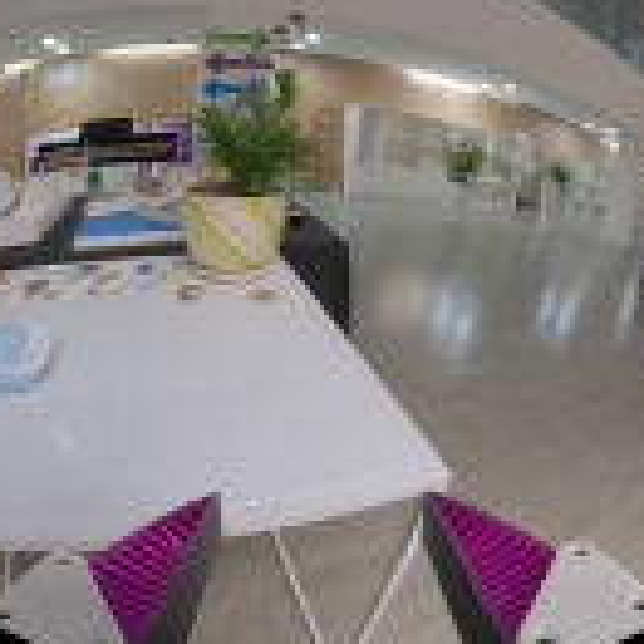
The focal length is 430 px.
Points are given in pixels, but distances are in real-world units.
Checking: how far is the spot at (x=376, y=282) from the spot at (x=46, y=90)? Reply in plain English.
That's roughly 4.77 m.
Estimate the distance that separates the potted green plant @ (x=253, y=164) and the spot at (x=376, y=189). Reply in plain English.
Around 5.61 m, point to point.
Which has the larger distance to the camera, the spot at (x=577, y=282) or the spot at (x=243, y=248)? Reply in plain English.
The spot at (x=577, y=282) is further.
